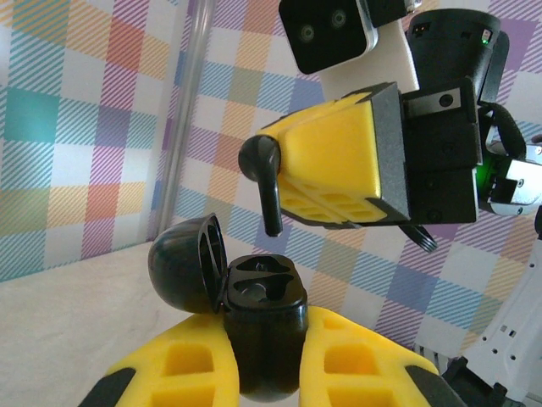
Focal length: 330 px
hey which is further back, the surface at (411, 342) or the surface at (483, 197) surface at (411, 342)
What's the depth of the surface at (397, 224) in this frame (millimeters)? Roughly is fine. 150
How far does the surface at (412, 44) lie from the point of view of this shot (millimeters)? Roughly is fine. 223
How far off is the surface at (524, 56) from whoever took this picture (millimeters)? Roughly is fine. 621
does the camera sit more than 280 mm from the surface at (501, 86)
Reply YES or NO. YES
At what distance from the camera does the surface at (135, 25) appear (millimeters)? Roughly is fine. 717
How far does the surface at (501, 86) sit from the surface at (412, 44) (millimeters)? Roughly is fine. 563
